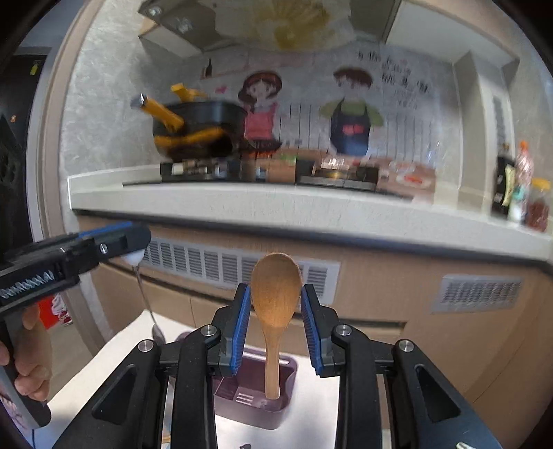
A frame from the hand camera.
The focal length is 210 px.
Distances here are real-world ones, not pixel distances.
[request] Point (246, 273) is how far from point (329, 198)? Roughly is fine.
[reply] 19 centimeters
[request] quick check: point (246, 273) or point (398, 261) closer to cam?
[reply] point (398, 261)
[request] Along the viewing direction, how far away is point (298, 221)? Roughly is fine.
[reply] 29 centimeters
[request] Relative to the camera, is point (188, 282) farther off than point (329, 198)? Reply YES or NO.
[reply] YES
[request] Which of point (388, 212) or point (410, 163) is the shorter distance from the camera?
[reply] point (388, 212)
